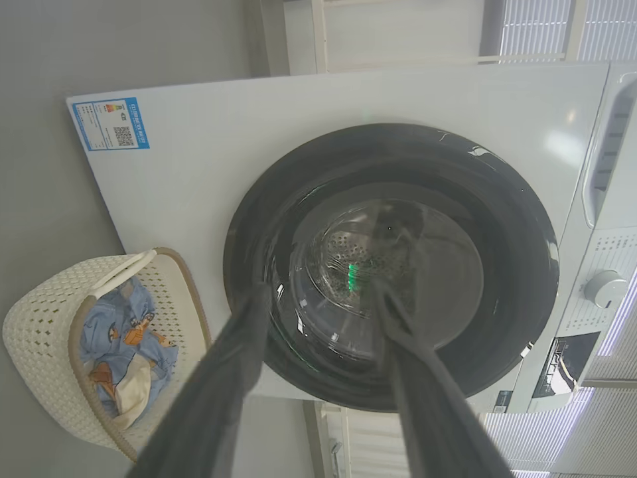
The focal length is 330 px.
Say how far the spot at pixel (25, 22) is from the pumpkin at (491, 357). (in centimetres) Not in the image.
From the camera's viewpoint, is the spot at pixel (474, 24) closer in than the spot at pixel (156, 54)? No.
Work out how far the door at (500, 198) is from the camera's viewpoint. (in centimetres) 38.9
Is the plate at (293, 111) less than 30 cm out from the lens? No plate in this image.
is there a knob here Yes.
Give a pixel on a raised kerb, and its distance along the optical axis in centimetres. Not visible.
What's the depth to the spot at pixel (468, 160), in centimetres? 37.6
